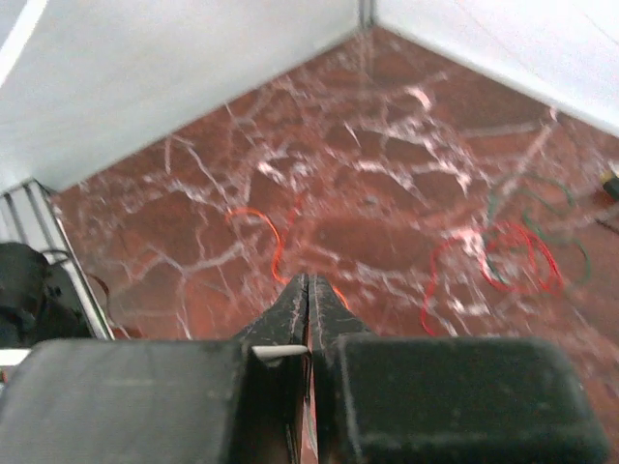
The distance from the camera to the spot at pixel (394, 383) is 0.03 m.
In camera coordinates, the spot at pixel (16, 142) has a depth of 0.57 m.
The picture puts the spot at pixel (517, 71) at a depth of 0.62 m.
The spot at pixel (192, 104) has a depth from the camera of 0.69 m.
